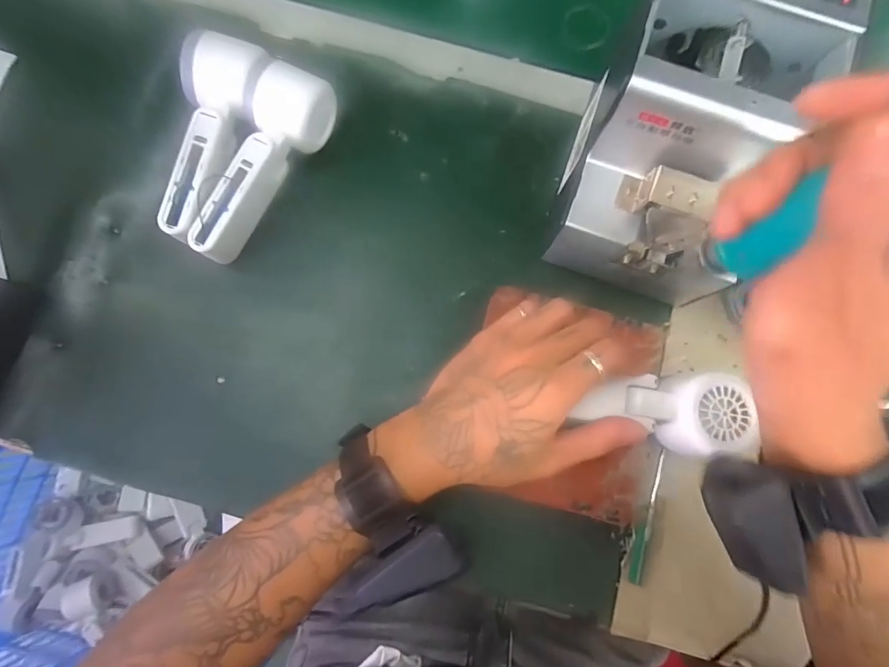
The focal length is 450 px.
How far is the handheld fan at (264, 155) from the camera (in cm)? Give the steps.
Endpoints: (310, 72), (222, 264)
Actual size: about 17.0 cm
Size in pixels = sqrt((310 - 222)^2 + (264 - 72)^2) = 211 px
Distance = focal length * actual size / size in pixels = 450 * 17.0 / 211 = 36.3 cm
